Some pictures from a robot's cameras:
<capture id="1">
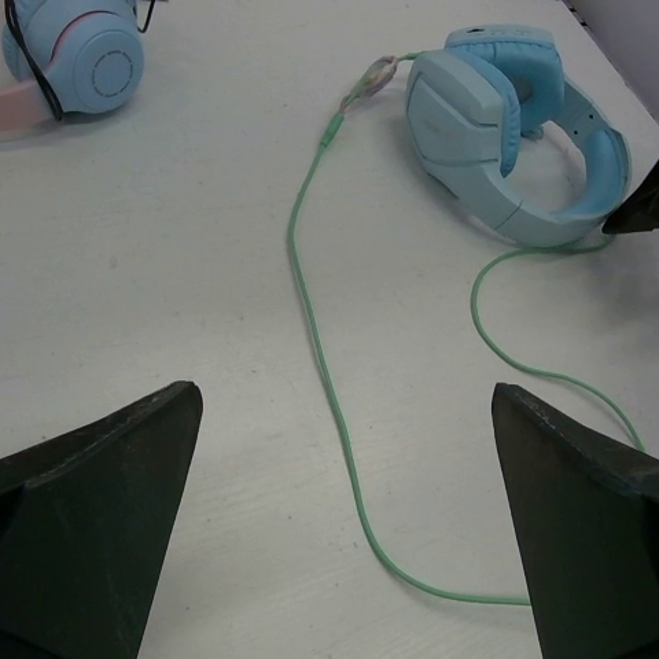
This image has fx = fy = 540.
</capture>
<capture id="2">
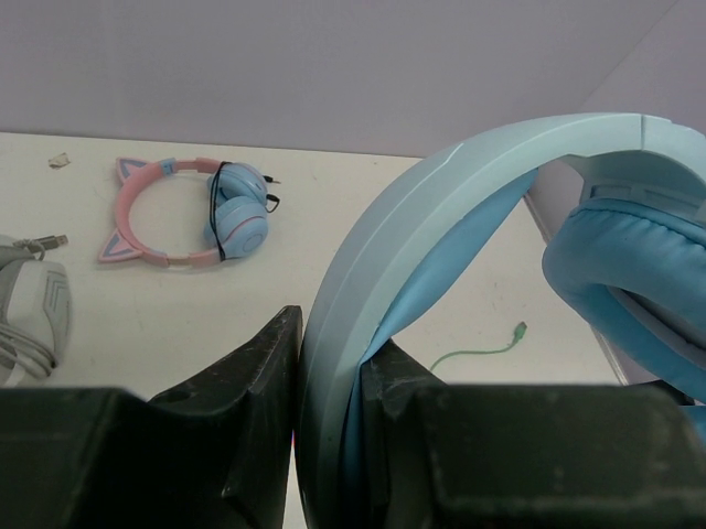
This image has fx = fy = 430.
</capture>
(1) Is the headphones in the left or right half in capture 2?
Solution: Left
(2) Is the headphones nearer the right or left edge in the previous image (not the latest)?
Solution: Right
